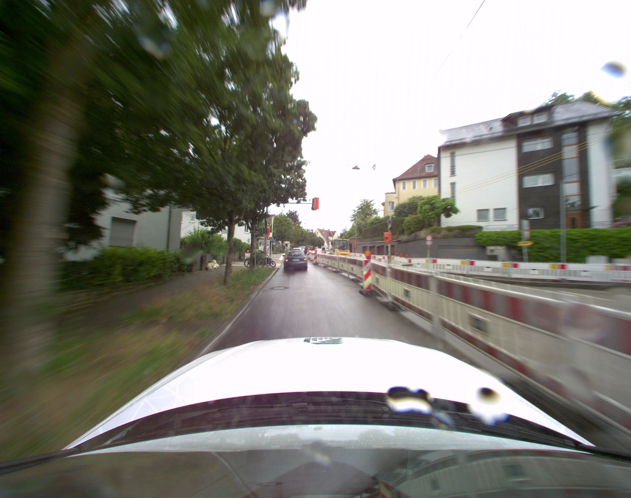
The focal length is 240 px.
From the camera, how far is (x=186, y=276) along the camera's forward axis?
490 inches

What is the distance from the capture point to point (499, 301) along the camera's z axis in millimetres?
2731

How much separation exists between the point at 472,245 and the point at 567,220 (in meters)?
7.12

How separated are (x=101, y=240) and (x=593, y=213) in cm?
2749

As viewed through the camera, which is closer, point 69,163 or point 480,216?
point 69,163

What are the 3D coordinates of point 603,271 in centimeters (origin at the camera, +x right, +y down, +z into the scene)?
(1668, 138, 1390)

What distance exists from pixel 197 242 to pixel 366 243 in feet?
68.8

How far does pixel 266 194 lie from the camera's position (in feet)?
39.1

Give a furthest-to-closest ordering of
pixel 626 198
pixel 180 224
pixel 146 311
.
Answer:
1. pixel 626 198
2. pixel 180 224
3. pixel 146 311

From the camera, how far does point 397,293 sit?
5988mm

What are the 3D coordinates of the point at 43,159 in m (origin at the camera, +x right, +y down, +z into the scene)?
(-2.77, -0.87, 2.37)

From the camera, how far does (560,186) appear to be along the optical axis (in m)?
17.2

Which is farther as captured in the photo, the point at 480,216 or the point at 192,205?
the point at 480,216

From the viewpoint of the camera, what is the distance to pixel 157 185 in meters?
6.10

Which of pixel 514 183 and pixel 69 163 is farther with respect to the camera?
pixel 514 183

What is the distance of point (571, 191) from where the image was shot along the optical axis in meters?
18.5

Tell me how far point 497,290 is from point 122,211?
1491 centimetres

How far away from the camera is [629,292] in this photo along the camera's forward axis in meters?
10.9

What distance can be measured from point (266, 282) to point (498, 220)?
18.9 meters

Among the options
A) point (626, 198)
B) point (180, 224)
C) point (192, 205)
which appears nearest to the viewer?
point (192, 205)

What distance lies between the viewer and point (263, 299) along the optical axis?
23.4 ft

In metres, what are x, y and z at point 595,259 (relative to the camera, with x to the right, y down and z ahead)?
(16.44, 0.69, 14.09)

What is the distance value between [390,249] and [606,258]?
1469 cm
